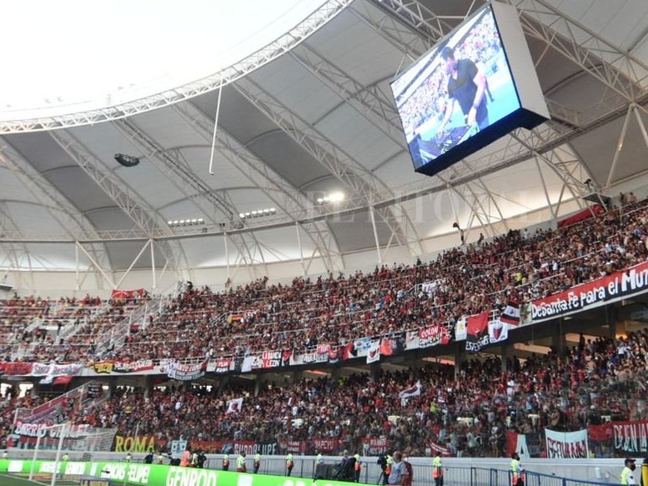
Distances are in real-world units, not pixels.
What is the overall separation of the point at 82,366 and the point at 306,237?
1556 cm

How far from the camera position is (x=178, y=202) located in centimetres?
4504

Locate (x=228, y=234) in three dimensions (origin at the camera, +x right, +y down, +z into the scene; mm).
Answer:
(-5829, -583, 45615)

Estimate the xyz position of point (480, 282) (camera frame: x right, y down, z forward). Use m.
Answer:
(6.91, 1.72, 30.51)

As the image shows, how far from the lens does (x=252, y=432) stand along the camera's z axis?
3238cm

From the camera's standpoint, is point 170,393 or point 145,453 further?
point 170,393

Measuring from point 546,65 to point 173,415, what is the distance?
2622cm

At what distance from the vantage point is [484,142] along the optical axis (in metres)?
22.2

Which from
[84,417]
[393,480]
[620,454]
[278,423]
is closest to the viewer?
[620,454]

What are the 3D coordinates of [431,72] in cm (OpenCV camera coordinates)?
(378, -596, 2420)

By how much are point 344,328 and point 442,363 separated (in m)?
5.11

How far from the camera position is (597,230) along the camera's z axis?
26760 millimetres

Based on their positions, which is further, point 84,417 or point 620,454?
point 84,417

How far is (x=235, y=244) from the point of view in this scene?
4712cm

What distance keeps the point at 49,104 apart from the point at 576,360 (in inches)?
1210

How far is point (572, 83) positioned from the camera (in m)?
27.2

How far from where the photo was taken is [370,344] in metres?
31.9

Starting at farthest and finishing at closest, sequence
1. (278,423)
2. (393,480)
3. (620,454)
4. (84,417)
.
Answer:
(84,417), (278,423), (393,480), (620,454)

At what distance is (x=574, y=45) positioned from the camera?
24481mm

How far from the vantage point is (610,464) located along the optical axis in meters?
15.3

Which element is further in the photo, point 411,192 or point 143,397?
point 143,397

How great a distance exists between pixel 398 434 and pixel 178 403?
19.9 m

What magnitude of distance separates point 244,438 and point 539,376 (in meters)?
14.5
